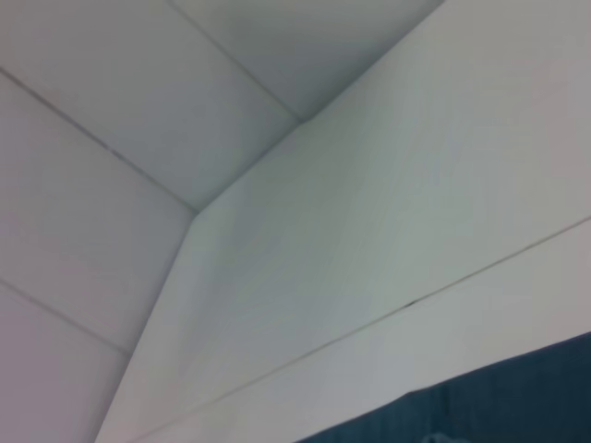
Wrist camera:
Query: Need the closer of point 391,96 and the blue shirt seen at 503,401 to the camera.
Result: blue shirt seen at 503,401
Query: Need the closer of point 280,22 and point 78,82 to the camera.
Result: point 280,22
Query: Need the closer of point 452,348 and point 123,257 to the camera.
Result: point 452,348
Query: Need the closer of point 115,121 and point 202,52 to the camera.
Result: point 202,52
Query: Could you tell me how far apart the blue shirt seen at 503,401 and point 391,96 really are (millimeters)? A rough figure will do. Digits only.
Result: 562
